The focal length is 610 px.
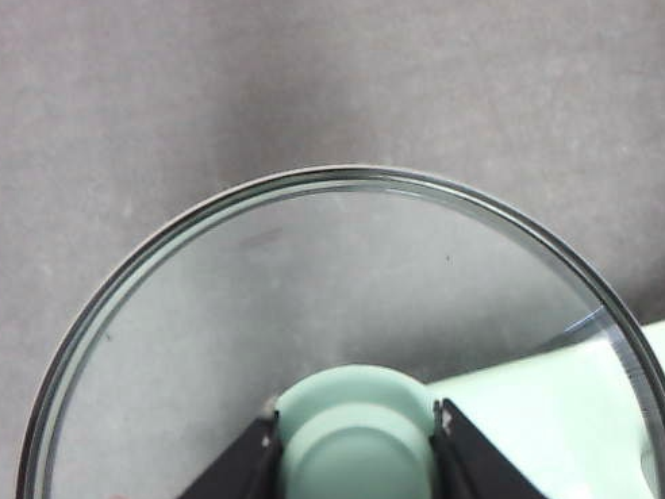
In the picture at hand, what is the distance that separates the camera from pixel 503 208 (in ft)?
0.530

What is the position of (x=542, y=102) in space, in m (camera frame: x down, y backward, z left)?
(-0.110, -0.459, -0.157)

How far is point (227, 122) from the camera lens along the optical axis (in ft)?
1.476

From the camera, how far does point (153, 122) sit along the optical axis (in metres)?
0.449

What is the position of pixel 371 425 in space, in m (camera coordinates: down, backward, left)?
(0.030, -0.102, -0.006)

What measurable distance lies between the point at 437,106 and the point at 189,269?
21.6 centimetres

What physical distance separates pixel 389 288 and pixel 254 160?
0.440 ft

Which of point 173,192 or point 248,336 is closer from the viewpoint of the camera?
point 248,336

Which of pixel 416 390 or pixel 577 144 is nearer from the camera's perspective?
pixel 416 390

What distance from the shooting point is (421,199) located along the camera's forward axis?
16.7cm

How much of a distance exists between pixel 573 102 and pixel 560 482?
0.944ft

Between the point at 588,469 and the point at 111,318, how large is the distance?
0.245m

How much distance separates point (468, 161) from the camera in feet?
1.455

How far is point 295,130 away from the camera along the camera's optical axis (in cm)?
44.9

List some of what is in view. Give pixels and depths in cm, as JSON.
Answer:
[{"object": "mint-green knob", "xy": [356, 487], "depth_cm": 9.8}, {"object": "lid", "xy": [321, 304], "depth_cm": 39.9}]

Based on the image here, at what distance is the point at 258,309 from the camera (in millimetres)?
395

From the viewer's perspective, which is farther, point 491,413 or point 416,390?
point 491,413

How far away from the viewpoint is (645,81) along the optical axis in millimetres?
465
